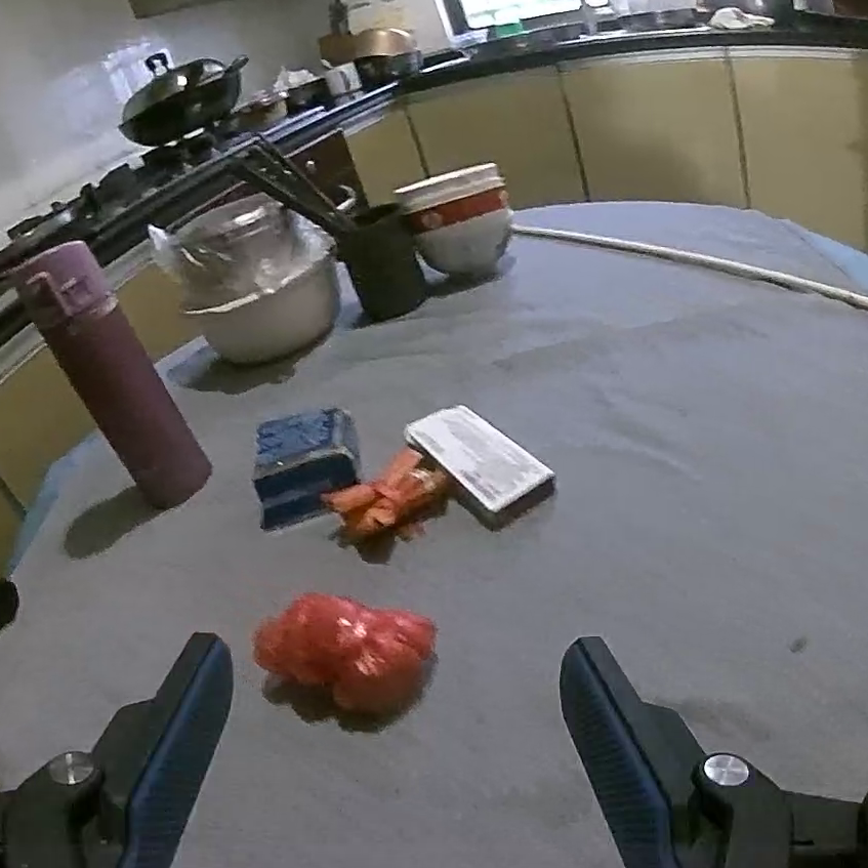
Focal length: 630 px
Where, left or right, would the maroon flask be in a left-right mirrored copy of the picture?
right
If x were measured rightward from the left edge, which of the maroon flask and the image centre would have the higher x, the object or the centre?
the centre
